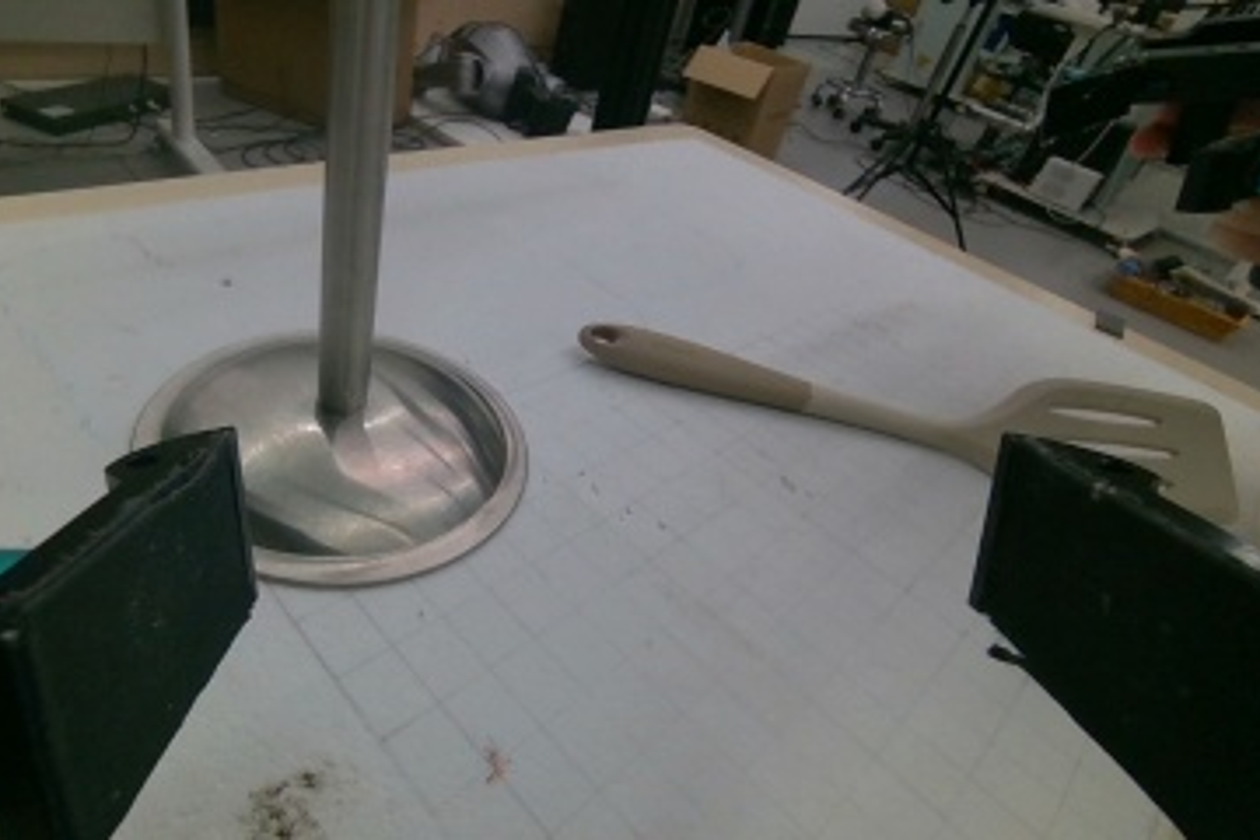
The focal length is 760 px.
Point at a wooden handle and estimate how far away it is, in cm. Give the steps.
Pixel: (635, 351)
Opposite edges: (578, 335), (808, 398)
Size in pixels = √((808 - 578)² + (398 - 335)²) = 238 px
Real size ≈ 12.0 cm
Distance from the camera = focal length · real size / size in pixels = 760 · 12.0 / 238 = 38.3 cm
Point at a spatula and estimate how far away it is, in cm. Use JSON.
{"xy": [1156, 428], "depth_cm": 40.7}
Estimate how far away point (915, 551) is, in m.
0.321
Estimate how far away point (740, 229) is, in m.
0.578
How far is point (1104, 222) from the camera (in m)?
3.003
